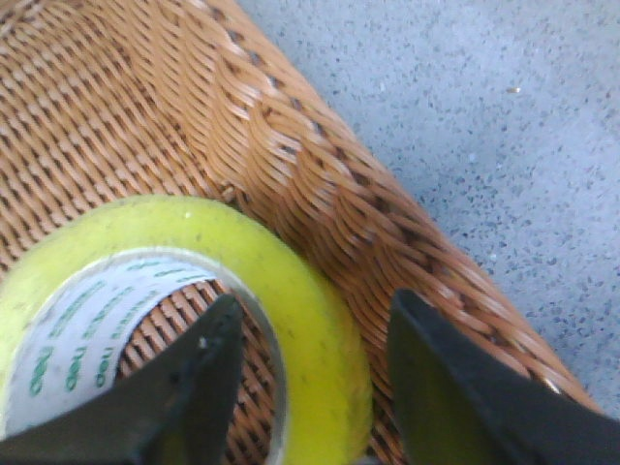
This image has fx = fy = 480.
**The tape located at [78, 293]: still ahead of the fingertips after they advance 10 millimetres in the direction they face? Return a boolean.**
True

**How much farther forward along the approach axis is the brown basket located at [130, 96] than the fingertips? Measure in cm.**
Roughly 12.7 centimetres.

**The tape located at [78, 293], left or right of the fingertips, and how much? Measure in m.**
Around 0.065 metres left.

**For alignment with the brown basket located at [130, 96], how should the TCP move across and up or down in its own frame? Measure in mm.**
It's 80 millimetres left and 45 millimetres up in the gripper's frame.

